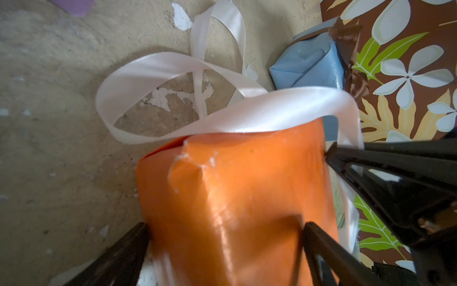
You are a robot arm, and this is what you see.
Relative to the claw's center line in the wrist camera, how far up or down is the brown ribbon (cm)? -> 10.7 up
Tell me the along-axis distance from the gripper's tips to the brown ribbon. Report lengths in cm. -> 15.5
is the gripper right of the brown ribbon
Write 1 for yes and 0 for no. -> 0
